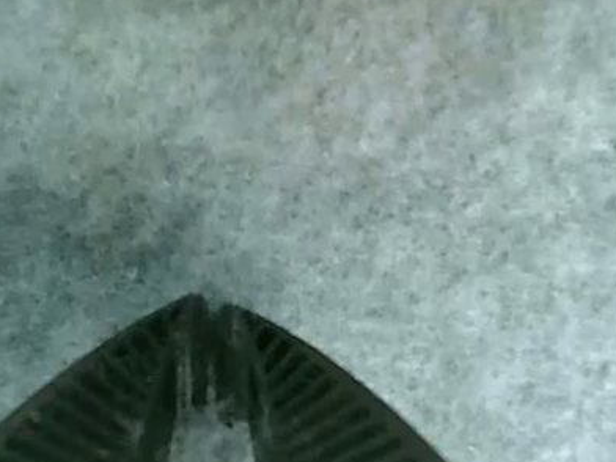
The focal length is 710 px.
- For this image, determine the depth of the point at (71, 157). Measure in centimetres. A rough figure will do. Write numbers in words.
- fourteen centimetres
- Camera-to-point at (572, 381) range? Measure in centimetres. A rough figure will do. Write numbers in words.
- fifteen centimetres
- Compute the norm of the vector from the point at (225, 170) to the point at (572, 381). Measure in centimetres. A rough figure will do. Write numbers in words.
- eight centimetres
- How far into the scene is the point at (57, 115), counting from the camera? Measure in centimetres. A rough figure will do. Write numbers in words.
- fourteen centimetres
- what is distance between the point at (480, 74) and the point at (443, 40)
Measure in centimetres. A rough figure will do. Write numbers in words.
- one centimetre
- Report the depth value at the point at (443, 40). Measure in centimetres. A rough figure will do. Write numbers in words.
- fourteen centimetres
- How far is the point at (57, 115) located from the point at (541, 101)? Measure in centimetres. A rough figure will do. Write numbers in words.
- ten centimetres
